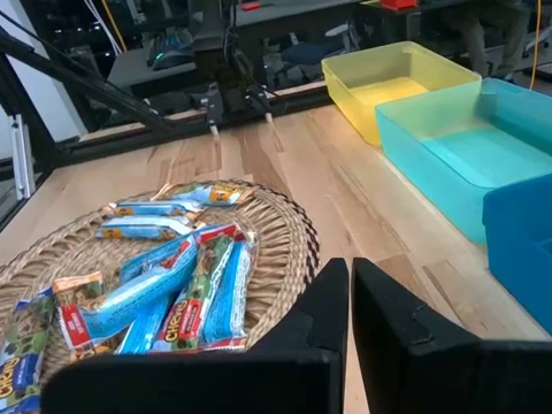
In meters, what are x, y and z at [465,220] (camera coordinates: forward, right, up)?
(0.343, 0.179, -0.012)

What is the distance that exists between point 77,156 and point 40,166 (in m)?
0.059

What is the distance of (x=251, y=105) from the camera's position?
68.0 centimetres

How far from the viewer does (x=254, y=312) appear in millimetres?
323

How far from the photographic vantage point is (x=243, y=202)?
0.448 m

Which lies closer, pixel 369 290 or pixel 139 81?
pixel 369 290

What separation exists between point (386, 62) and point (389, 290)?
27.91 inches

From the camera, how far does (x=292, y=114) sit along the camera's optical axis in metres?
0.724

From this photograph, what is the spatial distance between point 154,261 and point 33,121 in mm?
445

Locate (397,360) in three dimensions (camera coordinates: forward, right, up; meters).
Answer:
(0.061, 0.020, -0.025)

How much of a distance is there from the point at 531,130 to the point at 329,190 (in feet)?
0.883

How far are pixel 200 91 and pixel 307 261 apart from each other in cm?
52.0

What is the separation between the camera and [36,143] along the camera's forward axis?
648mm

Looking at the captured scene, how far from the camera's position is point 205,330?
0.290m

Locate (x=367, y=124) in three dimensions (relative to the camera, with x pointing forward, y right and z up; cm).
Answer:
(52.7, 13.1, 11.7)

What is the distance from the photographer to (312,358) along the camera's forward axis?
0.035m

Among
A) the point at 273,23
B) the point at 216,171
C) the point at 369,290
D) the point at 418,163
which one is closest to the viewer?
the point at 369,290

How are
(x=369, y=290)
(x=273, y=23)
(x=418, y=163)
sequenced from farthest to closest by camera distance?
(x=273, y=23)
(x=418, y=163)
(x=369, y=290)

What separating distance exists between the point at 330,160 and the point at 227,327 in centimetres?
32.4

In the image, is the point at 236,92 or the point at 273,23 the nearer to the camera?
the point at 236,92

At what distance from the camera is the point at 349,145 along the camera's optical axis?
1.888ft

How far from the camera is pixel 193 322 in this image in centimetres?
29.5
